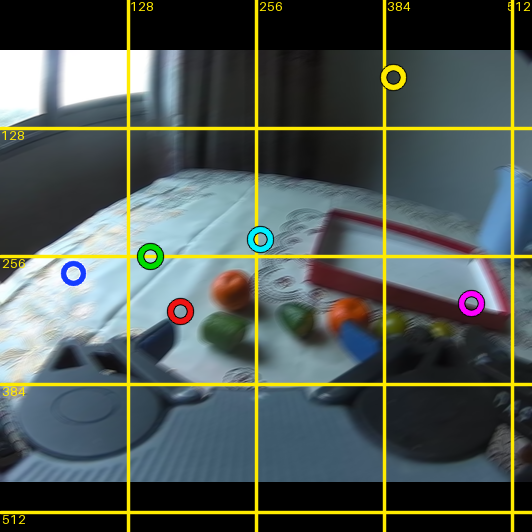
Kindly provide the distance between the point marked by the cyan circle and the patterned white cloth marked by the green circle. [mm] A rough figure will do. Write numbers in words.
One hundred seventy-one millimetres.
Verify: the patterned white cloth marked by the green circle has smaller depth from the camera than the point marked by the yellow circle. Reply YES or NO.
YES.
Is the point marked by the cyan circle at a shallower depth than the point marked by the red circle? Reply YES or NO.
NO.
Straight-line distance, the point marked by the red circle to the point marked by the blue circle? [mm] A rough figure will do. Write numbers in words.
One hundred ninety-four millimetres.
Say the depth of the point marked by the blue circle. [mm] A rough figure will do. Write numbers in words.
Two hundred ninety-one millimetres.
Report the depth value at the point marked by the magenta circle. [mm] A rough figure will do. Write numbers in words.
Two hundred sixty-nine millimetres.
